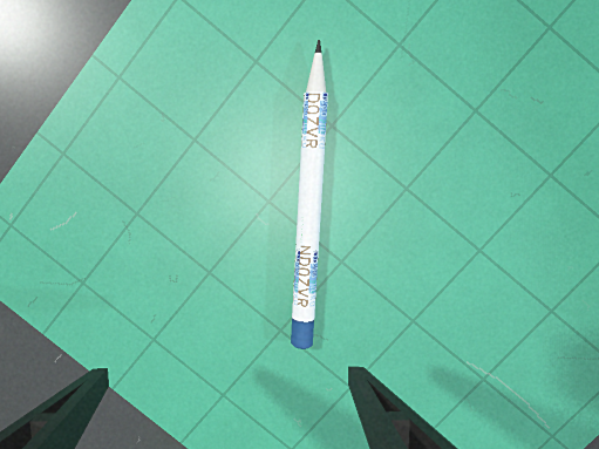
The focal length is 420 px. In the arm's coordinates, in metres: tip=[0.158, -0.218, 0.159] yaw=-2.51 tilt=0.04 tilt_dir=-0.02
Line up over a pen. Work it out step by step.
Pen: pixel (310, 204)
Spot straight below the gripper: (241, 309)
Offset right in the image ≈ 0.029 m
Offset up in the image ≈ 0.047 m
Image right, in the arm's axes = (cos(yaw), sin(yaw)) = (cos(-2.51), sin(-2.51)) = (-0.807, -0.590)
Image up, in the arm's axes = (-sin(yaw), cos(yaw)) = (0.590, -0.807)
Move = offset right × image right + offset up × image up = 0.029 × (-0.807, -0.590) + 0.047 × (0.590, -0.807) = (0.004, -0.055) m
Goal = tip + move = (0.158, -0.218) + (0.004, -0.055) = (0.162, -0.273) m
Length of the move = √(0.004² + (-0.055)²) = 0.055 m
Lined up before moving (within 0.02 m)? 0.055 ≥ 0.02, so no
